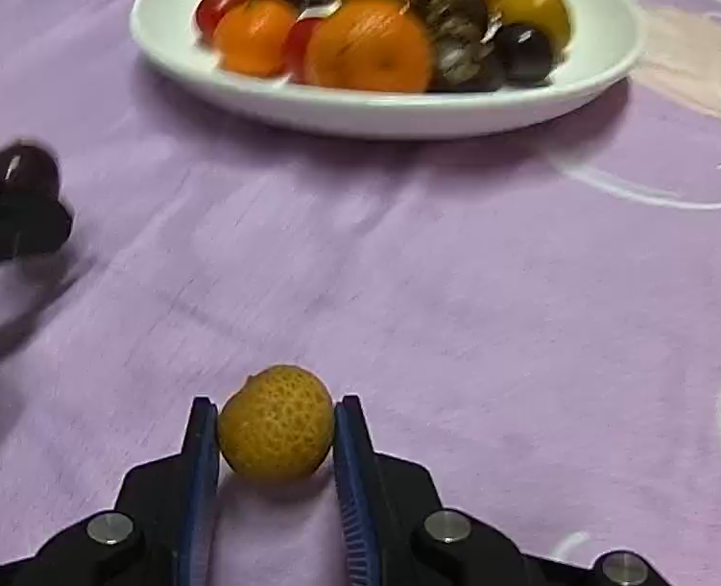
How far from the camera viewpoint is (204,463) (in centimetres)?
10.3

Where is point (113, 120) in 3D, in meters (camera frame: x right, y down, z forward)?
(-0.109, -0.077, 0.240)

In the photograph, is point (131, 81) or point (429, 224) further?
point (131, 81)

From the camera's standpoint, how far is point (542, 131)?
0.769 feet

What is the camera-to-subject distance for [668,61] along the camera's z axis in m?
0.284

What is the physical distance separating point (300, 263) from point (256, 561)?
0.304 feet

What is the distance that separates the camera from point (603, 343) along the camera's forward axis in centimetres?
16.6

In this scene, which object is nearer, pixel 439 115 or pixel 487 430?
pixel 487 430

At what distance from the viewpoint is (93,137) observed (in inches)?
9.14

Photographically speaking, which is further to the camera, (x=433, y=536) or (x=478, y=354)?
(x=478, y=354)

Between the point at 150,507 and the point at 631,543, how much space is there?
0.112m

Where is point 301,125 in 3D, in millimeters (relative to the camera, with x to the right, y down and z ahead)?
(-20, -61, 208)

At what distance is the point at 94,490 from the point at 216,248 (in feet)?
0.287

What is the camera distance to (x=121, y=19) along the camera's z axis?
0.319 m

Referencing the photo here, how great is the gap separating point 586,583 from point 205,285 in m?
0.139

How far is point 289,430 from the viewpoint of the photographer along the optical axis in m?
0.115

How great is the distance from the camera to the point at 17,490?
131 mm

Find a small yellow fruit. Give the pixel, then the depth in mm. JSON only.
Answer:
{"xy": [277, 423], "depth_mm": 115}
